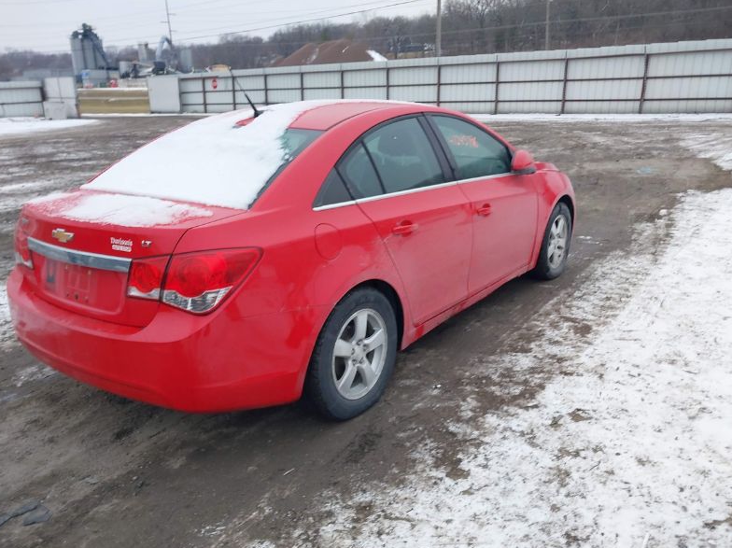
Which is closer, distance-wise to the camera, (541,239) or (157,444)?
(157,444)

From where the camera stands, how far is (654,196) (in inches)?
339

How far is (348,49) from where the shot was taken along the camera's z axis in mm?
64777

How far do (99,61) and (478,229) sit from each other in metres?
77.3

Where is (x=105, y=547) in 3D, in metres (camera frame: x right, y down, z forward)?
(-1.02, 1.07, 2.35)

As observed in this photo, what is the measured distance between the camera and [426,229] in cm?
349

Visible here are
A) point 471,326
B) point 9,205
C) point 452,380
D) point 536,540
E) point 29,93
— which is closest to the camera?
point 536,540

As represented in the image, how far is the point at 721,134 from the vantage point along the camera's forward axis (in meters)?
14.9

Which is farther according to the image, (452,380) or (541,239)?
(541,239)

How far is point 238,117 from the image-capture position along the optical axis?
3.85m

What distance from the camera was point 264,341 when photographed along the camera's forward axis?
2643 mm

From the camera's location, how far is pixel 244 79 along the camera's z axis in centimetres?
3724

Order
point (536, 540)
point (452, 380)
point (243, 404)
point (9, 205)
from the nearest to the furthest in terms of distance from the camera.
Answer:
point (536, 540)
point (243, 404)
point (452, 380)
point (9, 205)

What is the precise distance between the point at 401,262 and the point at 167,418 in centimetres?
155

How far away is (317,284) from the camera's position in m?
2.80

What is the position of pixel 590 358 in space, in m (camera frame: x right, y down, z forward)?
(1.40, 0.53, 3.71)

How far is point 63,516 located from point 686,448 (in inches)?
110

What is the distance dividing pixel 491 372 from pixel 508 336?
1.98 ft

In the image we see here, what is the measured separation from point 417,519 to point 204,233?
4.82 feet

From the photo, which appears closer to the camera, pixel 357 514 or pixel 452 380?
pixel 357 514

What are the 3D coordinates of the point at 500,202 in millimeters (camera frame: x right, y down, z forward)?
(956, -509, 4229)

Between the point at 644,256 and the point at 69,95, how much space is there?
136 feet

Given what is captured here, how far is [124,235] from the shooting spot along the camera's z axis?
102 inches
